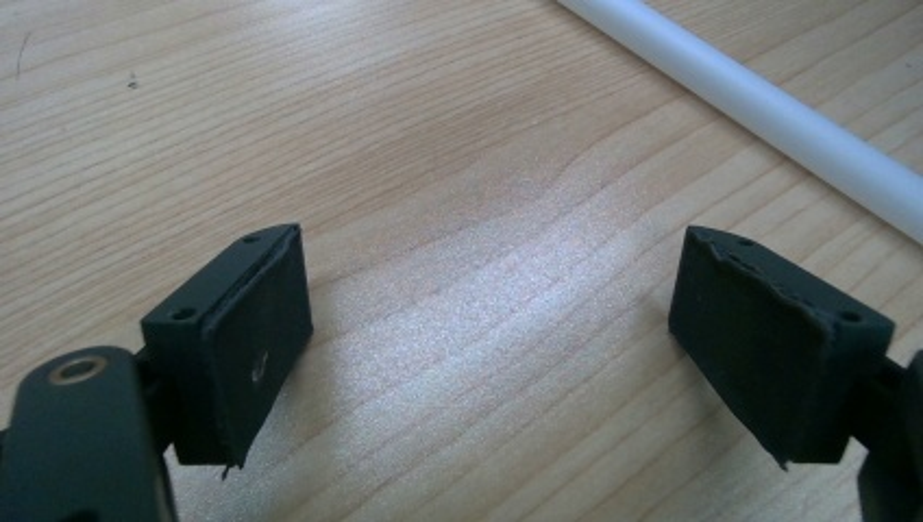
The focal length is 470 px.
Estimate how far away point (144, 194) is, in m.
0.116
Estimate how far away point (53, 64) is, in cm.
13.3
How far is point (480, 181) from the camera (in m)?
0.119
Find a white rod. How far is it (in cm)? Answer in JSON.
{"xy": [813, 140], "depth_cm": 11.9}
